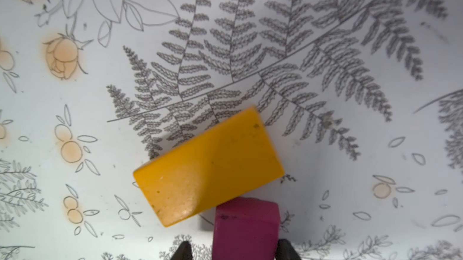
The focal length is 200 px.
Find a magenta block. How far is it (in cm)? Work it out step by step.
Location: (248, 221)
Opposite edges: (212, 254), (273, 259)
Span in pixels = √((273 - 212)² + (259 - 254)²) = 61 px
Real span ≈ 2.7 cm
Depth = focal length × real span / span in pixels = 200 × 2.7 / 61 = 8.9 cm
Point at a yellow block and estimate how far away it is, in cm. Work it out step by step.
Location: (226, 162)
Opposite edges: (145, 196), (269, 140)
Span in pixels = √((269 - 145)² + (196 - 140)²) = 136 px
Real span ≈ 6.0 cm
Depth = focal length × real span / span in pixels = 200 × 6.0 / 136 = 8.8 cm
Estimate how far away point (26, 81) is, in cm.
10.0
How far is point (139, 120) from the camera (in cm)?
9.8
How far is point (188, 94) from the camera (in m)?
0.092
